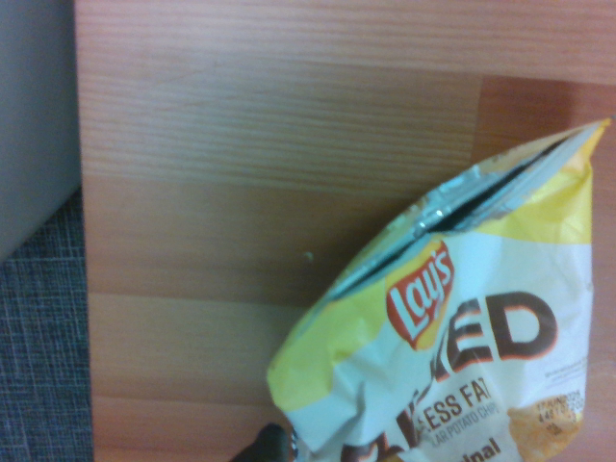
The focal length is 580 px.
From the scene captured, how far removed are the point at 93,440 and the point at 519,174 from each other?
0.180 meters

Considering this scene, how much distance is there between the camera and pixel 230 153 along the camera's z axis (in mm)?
193

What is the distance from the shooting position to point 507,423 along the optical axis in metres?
0.177

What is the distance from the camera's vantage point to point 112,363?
0.704 feet

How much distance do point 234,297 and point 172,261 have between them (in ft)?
0.082

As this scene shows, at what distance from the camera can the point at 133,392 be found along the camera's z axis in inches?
8.57

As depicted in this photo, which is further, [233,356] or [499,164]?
[233,356]

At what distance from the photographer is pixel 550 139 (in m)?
0.168

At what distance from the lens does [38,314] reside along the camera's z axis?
0.722 metres

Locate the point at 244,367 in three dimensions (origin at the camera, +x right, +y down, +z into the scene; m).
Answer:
(-0.024, 0.052, 0.215)

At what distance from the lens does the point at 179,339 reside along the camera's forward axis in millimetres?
212

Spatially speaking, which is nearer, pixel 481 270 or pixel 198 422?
pixel 481 270

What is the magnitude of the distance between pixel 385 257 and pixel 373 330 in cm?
2.1

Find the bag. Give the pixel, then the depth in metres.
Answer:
(452, 328), 0.171 metres

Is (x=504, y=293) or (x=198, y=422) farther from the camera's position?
(x=198, y=422)

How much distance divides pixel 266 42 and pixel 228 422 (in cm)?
13.8

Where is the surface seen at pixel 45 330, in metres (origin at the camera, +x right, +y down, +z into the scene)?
(-0.326, 0.130, 0.729)

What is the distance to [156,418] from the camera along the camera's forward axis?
0.724 ft
